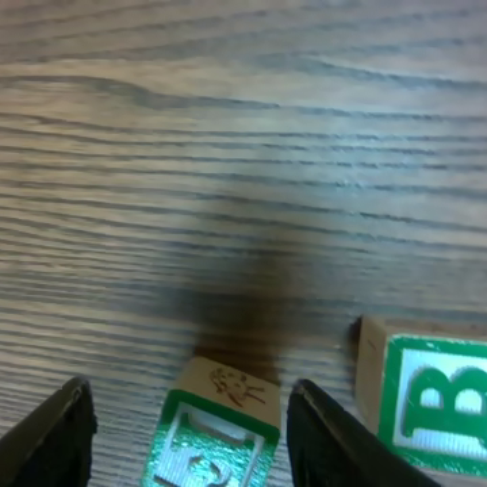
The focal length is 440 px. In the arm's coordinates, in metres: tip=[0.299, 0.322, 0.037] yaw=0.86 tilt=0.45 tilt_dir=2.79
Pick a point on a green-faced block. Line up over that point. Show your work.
Green-faced block: at (213, 440)
Where the gripper would land: (197, 380)
Offset right in the image ≈ 0.005 m
Offset up in the image ≈ -0.012 m
Image right, in the arm's axes = (cos(yaw), sin(yaw)) = (cos(0.86), sin(0.86)) = (0.652, 0.758)
Image up, in the arm's axes = (-sin(yaw), cos(yaw)) = (-0.758, 0.652)
Move = offset right × image right + offset up × image up = 0.005 × (0.652, 0.758) + (-0.012) × (-0.758, 0.652) = (0.012, -0.004) m
Target = tip + move = (0.299, 0.322) + (0.012, -0.004) = (0.311, 0.318) m
Length of the move = √(0.012² + (-0.004)²) = 0.013 m
Lined up to begin with (within 0.02 m)? 0.013 < 0.02, so yes
